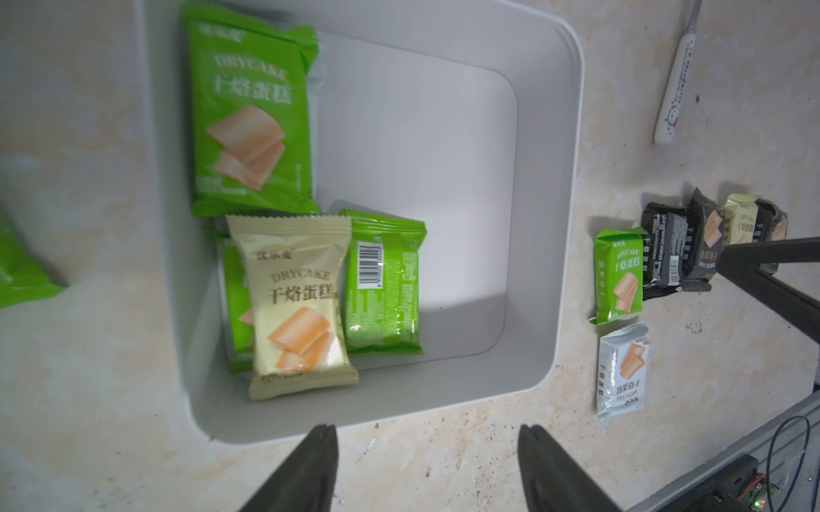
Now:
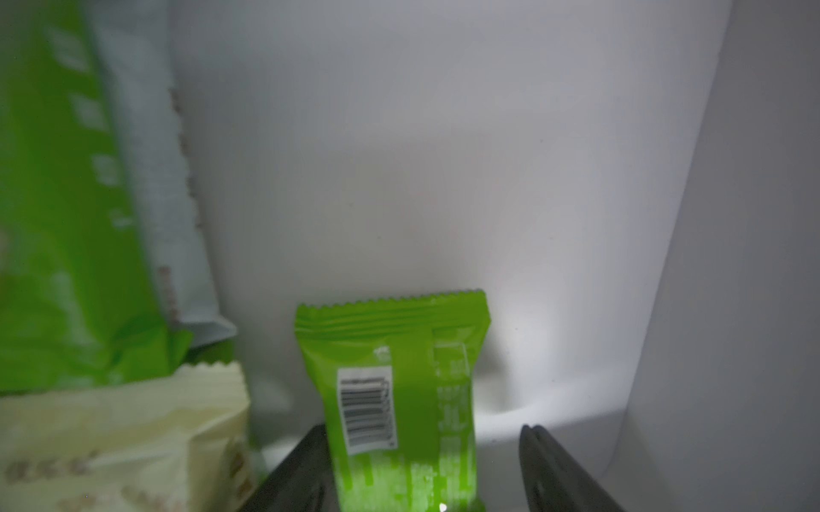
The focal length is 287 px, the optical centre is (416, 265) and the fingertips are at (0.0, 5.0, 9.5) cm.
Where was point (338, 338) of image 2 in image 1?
[359, 228]
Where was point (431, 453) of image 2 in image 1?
[398, 294]
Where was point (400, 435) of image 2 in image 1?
[384, 281]
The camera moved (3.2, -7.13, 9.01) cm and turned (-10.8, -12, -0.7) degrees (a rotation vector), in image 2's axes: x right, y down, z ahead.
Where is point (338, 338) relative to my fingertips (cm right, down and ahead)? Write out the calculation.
Match in image 1: (359, 228)
Lens distortion: small
With the camera's turn undone = (359, 228) rotated by (10.8, 12, 0.7) degrees = (420, 172)
Disparity in y = 172 - 338 = -166 px
Pixels from centre = 172 - 265 = -93 px
Depth = (focal length × move down - pixels from centre × move ahead) / disparity = (287 × (-7.13) - (-93) × 9.01) / (-166) = (-2046.31 - (-837.93)) / (-166) = -1208.38 / (-166) = 7.3 cm
Right of the camera ≈ -2.0 cm
Down from the camera ≈ 1.7 cm
From the fingertips = (right, down, depth) - fingertips = (-2.0, 1.7, 7.3) - (0.0, 5.0, 9.5) = (-2.0, -3.3, -2.2) cm
Would closing now pinch that exact spot? no
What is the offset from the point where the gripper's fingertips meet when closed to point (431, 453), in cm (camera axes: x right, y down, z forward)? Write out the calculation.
Match in image 1: (398, 294)
Lens distortion: small
With the camera's turn undone = (398, 294) rotated by (10.8, 12, 0.7) degrees = (459, 240)
Disparity in y = 240 - 453 = -213 px
Pixels from centre = 240 - 265 = -25 px
Depth = (focal length × move down - pixels from centre × move ahead) / disparity = (287 × (-7.13) - (-25) × 9.01) / (-213) = (-2046.31 - (-225.25)) / (-213) = -1821.06 / (-213) = 8.5 cm
Right of the camera ≈ 0.5 cm
Down from the camera ≈ 5.2 cm
From the fingertips = (right, down, depth) - fingertips = (0.5, 5.2, 8.5) - (0.0, 5.0, 9.5) = (0.5, 0.2, -1.0) cm
Would closing now pinch that exact spot? yes
